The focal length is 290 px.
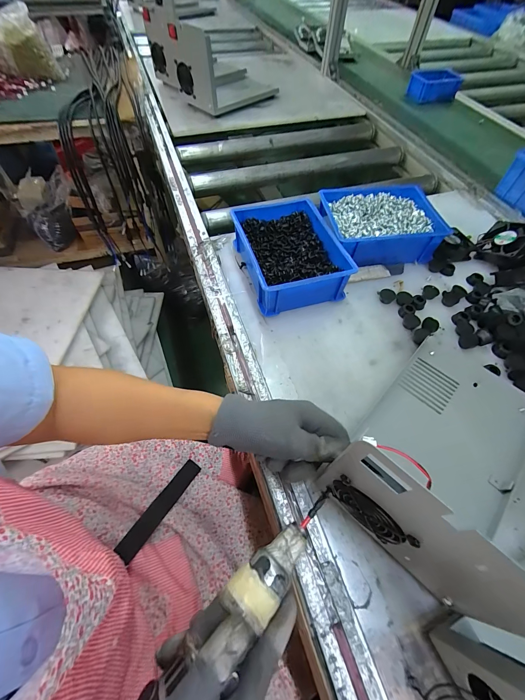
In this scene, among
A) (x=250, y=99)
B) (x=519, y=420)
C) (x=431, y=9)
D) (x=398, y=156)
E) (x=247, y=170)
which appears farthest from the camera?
(x=431, y=9)

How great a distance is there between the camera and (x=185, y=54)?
0.800 m

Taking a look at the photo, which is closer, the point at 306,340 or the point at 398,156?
the point at 306,340

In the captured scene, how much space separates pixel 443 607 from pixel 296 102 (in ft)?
3.819

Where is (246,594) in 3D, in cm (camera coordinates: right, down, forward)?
(-1.2, 19.1, 22.9)

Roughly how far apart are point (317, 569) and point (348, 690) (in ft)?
0.265

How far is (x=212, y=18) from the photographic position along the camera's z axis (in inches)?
62.98

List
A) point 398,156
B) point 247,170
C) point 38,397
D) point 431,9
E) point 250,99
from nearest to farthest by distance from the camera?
point 38,397 → point 247,170 → point 398,156 → point 250,99 → point 431,9

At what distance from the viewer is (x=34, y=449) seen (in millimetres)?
540

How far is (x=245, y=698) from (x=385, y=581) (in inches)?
6.06

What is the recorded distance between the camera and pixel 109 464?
0.401 meters

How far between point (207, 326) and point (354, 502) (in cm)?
117.3

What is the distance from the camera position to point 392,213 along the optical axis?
1.687ft

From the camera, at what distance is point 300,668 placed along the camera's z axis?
0.349 metres

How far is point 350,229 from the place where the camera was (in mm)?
494

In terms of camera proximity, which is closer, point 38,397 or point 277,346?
point 38,397

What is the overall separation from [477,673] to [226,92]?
4.182 ft

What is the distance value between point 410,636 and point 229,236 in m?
0.584

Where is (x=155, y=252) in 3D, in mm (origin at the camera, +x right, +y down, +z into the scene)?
(-469, -427, 1276)

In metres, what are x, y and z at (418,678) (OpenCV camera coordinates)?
(0.130, 0.275, 0.244)

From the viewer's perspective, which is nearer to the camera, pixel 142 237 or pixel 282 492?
pixel 282 492

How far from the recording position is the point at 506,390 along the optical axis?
0.375 meters

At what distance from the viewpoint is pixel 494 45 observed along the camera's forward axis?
1328 mm
